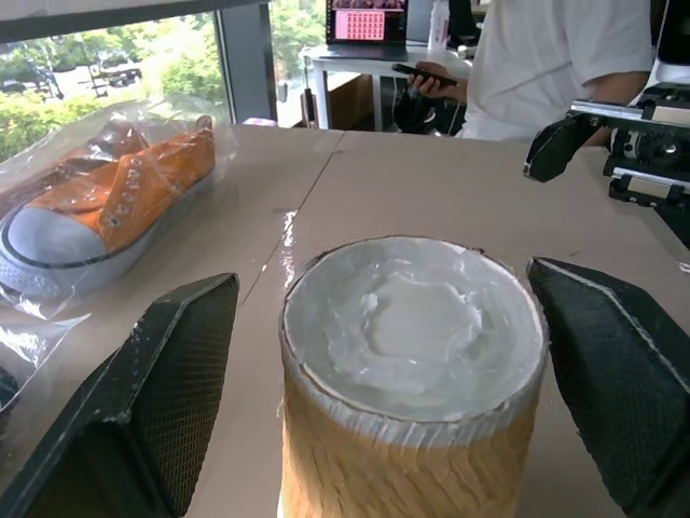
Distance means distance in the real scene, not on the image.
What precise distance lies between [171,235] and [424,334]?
0.399 metres

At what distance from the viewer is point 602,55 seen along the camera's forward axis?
0.838 m

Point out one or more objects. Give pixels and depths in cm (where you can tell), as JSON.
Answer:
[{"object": "white shirt", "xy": [550, 59], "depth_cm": 89.0}, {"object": "laptop", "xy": [366, 21]}]

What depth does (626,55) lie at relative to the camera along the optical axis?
0.826 m

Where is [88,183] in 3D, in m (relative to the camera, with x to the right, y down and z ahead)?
(-0.231, -0.071, 0.381)

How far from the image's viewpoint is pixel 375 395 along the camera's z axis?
70 mm

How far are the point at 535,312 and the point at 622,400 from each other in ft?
0.064

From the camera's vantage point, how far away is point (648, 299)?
69 mm

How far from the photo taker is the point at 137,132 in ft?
1.492

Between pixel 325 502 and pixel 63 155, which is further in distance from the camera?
pixel 63 155

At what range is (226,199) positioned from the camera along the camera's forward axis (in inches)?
19.38

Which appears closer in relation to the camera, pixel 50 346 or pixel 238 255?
pixel 50 346

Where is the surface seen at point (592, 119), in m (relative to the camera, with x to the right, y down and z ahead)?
(0.132, -0.076, 0.222)

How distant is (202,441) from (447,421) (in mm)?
44

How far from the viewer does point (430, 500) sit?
0.241 feet

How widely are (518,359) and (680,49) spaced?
22.9cm

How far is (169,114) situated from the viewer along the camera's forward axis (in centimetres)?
47.2
